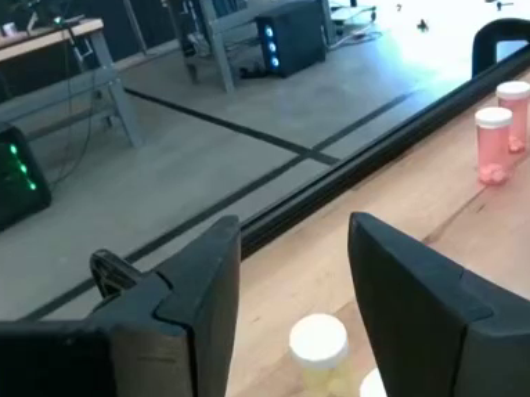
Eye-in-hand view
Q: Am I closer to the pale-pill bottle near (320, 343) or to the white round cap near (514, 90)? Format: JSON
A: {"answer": "pale-pill bottle"}
